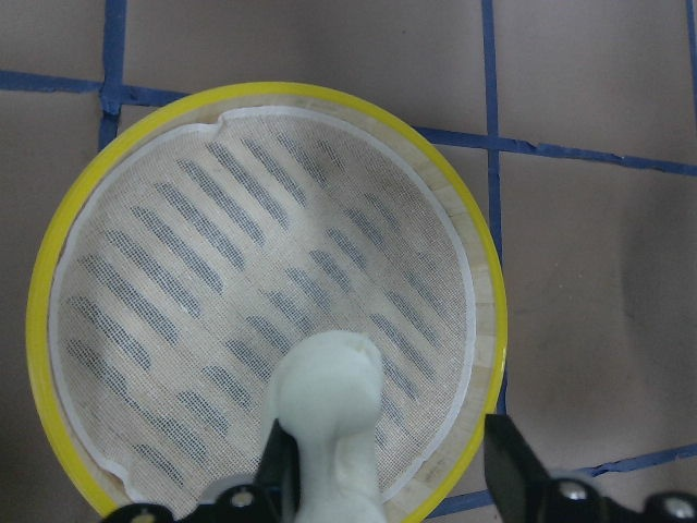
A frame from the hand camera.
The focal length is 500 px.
Which would the camera see as farther away: the surface at x=210, y=45 or the surface at x=401, y=23? -> surface at x=401, y=23
Figure out whether the surface at x=540, y=168 or the surface at x=233, y=382 is nearer the camera. -> surface at x=233, y=382
I need to know which of the surface at x=574, y=469 and the surface at x=31, y=397 is farther from the camera. -> surface at x=574, y=469
How far is the surface at x=127, y=70 from me, looking through this camera, in millimeters? Leave out the unit. -> 259
Find the distance between the surface at x=540, y=168 and the surface at x=574, y=469. [millimeters] Leave out the unit. -> 218
